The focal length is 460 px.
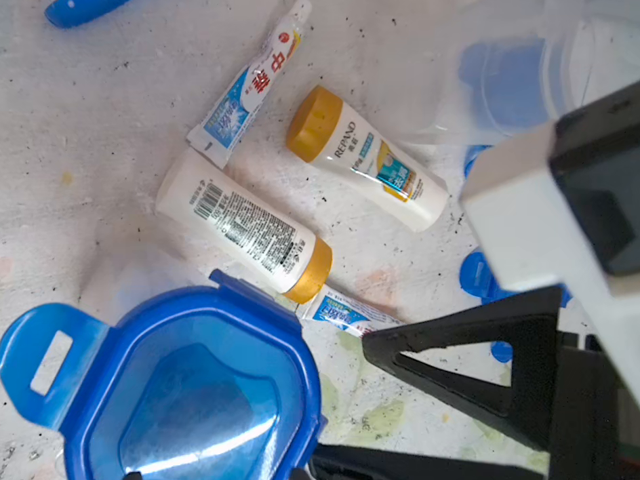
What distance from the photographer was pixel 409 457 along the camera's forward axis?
0.153 meters

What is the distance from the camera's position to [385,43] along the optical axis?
1.088 ft

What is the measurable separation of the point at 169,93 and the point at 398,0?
173 millimetres

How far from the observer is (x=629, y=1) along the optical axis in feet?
0.778

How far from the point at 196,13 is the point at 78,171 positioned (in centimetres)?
11.2

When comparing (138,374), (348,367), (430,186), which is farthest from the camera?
(348,367)

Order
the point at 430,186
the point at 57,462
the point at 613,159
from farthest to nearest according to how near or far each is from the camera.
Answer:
the point at 430,186
the point at 57,462
the point at 613,159

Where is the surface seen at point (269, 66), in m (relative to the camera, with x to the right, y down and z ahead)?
(-0.032, -0.097, 0.271)

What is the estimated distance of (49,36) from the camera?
22.2cm

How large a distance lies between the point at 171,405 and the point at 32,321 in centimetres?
4.7

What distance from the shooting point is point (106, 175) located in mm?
247

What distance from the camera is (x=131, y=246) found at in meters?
0.260

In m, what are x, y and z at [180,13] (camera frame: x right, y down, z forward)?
(-0.083, -0.125, 0.257)

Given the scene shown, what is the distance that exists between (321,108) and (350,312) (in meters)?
0.133

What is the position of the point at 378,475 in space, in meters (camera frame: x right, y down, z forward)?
(0.017, 0.071, 0.154)

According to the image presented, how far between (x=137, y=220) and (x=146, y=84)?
0.248 ft

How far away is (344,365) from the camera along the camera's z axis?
0.355 m

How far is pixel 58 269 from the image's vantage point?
24.0 centimetres

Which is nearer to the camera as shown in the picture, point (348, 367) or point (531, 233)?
point (531, 233)

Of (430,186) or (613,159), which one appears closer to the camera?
(613,159)

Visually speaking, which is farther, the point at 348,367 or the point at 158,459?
the point at 348,367

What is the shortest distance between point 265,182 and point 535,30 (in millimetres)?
158

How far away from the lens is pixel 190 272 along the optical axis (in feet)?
0.928
